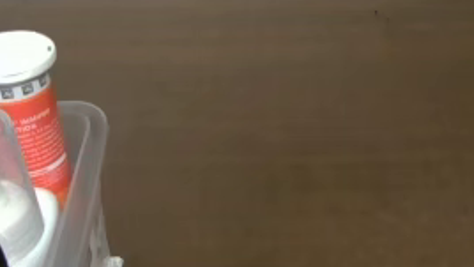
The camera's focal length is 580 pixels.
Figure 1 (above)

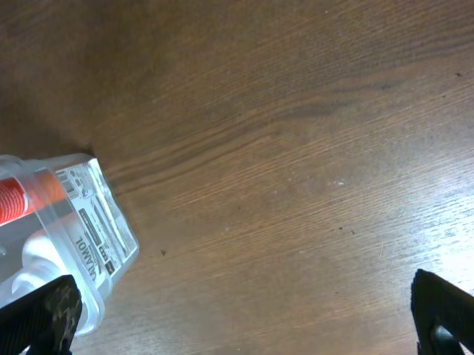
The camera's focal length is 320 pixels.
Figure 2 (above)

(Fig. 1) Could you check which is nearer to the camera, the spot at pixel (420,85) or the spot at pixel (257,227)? the spot at pixel (257,227)
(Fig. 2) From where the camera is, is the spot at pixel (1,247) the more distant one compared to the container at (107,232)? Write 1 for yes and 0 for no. 1
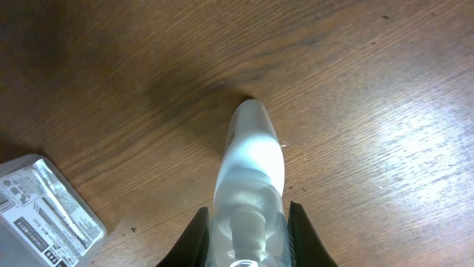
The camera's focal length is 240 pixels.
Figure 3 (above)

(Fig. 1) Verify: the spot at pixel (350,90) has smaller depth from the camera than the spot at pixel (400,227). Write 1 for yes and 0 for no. 0
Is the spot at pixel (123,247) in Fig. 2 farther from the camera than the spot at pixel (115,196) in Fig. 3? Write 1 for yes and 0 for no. 1
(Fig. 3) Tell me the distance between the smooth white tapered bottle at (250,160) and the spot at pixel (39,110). roughly 0.220 metres
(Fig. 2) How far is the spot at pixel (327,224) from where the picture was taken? roughly 0.283 metres
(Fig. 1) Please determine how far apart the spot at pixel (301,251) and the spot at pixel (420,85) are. roughly 0.200 metres
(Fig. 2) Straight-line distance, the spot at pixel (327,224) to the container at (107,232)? roughly 0.188 metres
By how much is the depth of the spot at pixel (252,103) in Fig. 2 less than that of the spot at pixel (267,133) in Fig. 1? 0.143 metres
